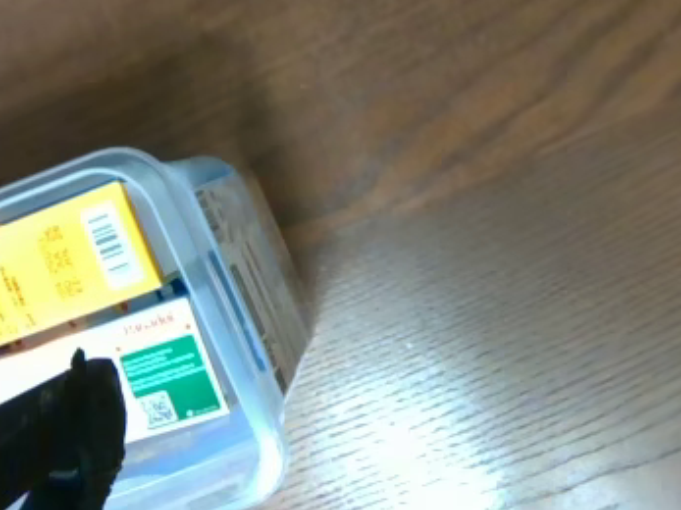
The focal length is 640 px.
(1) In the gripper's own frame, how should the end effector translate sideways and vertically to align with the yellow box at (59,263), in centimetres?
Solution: Left: 13.1 cm, down: 4.6 cm.
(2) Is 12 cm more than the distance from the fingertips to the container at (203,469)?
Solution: No.
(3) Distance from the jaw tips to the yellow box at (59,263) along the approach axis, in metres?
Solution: 0.115 m.
